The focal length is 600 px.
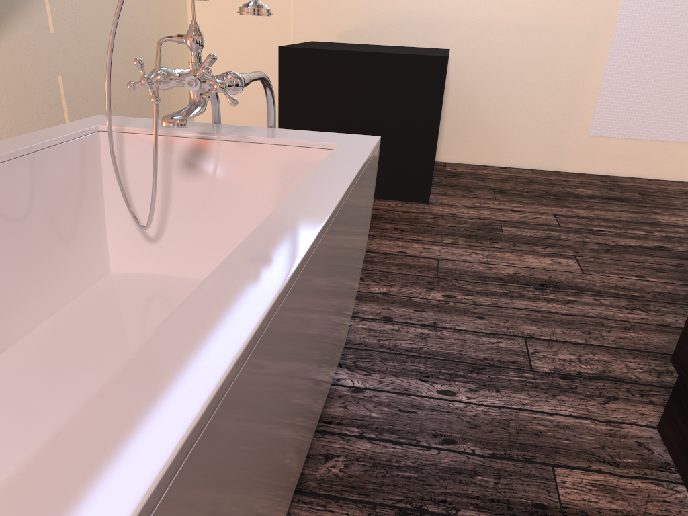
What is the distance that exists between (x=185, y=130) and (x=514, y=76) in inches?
122

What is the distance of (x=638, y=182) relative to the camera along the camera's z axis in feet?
13.2

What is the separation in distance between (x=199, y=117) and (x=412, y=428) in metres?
3.61

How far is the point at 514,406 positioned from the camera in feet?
5.33

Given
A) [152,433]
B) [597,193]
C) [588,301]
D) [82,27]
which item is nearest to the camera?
[152,433]

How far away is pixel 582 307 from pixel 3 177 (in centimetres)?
189

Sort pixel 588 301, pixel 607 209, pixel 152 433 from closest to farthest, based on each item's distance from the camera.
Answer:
pixel 152 433 < pixel 588 301 < pixel 607 209

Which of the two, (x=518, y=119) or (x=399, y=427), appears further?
(x=518, y=119)

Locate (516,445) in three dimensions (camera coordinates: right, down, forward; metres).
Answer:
(0.43, 0.41, 1.48)

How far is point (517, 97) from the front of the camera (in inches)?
160

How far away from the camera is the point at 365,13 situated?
4002mm

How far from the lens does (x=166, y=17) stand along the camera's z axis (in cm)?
390

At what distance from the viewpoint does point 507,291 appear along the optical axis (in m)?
2.30

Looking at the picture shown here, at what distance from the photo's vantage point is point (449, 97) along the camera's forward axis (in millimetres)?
4127

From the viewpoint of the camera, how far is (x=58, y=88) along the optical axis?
9.47 ft

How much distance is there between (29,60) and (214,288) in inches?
101

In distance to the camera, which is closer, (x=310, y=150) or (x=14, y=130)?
(x=310, y=150)

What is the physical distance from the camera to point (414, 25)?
3981 millimetres

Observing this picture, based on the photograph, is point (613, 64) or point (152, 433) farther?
point (613, 64)

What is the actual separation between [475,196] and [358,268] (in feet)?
7.13

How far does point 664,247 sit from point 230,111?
306cm

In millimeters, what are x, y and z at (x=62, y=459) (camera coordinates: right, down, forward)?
(-197, 124, 417)

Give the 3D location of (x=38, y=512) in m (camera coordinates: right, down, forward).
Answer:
(-0.19, 0.14, 0.37)
